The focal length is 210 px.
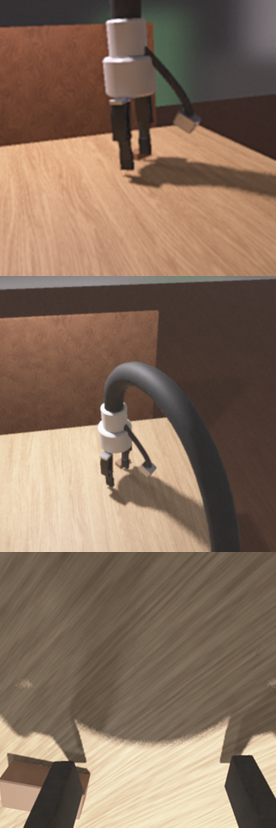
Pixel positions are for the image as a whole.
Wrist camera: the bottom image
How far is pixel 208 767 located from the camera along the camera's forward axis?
0.373ft

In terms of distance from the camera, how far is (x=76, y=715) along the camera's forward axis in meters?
0.101

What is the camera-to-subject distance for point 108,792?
0.130 m

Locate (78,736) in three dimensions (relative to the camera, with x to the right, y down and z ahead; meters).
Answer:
(-0.030, 0.023, 0.108)

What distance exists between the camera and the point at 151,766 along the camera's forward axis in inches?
4.56

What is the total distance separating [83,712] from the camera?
10.0 cm

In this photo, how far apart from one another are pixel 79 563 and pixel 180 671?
52 millimetres

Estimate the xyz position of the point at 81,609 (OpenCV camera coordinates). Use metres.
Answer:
(-0.020, -0.028, 0.077)

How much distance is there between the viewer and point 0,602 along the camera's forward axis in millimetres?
78

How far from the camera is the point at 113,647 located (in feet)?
0.272

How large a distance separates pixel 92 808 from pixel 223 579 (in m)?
0.146

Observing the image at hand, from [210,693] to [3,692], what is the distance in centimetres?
9.1

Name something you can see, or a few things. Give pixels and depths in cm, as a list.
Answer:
- block (29, 785): 10.9 cm

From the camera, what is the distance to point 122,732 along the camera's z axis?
0.105m

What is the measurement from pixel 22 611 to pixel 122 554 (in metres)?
0.041
